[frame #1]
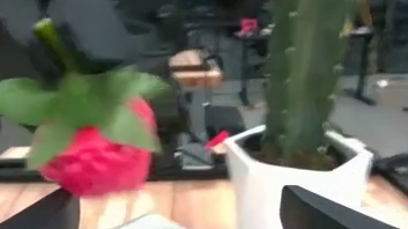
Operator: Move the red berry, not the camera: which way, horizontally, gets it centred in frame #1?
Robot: right
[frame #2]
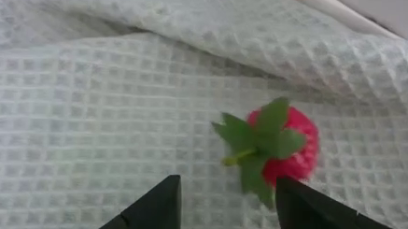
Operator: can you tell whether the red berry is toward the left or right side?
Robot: right
